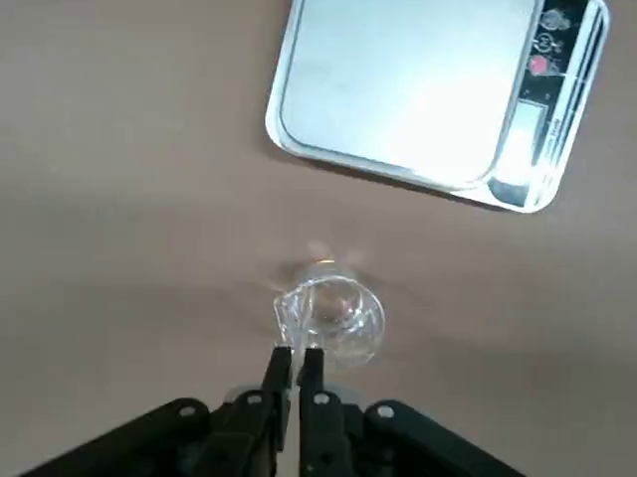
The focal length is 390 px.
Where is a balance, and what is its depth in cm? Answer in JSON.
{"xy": [452, 96], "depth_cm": 23.9}
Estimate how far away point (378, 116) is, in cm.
23.9
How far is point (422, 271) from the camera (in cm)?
28.9
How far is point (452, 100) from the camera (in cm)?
23.9
